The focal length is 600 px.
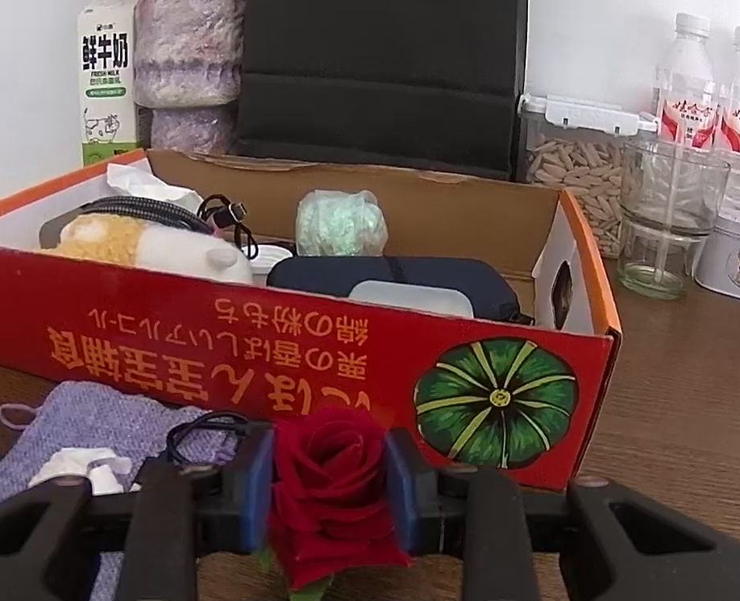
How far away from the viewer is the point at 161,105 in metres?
0.550

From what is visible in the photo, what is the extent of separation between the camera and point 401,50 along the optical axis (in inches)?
18.81

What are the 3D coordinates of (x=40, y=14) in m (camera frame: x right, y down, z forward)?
(-0.468, -0.415, 0.698)

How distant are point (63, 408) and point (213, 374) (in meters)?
0.070

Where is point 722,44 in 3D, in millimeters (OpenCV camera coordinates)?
(338, -240, 459)

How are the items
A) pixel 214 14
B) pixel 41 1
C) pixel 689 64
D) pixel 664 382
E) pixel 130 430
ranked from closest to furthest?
1. pixel 130 430
2. pixel 664 382
3. pixel 689 64
4. pixel 214 14
5. pixel 41 1

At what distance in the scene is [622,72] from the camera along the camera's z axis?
52.2 centimetres

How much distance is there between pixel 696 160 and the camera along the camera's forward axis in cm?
38.6

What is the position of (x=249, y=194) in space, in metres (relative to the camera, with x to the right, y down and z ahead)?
(-0.092, -0.082, 0.451)

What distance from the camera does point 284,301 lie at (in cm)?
21.4

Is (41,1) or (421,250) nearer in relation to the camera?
(421,250)

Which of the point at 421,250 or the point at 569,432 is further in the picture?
the point at 421,250

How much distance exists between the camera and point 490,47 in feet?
1.465

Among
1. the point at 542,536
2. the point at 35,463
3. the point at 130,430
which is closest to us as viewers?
the point at 542,536

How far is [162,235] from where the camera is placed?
12.58 inches

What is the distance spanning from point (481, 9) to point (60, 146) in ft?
2.074

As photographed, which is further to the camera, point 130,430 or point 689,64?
point 689,64

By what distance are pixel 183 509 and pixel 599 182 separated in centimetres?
46.5

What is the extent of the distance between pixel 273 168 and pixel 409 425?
270mm

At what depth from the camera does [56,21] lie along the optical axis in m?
0.695

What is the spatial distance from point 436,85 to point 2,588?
0.485 metres

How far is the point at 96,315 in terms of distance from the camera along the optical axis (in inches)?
9.40
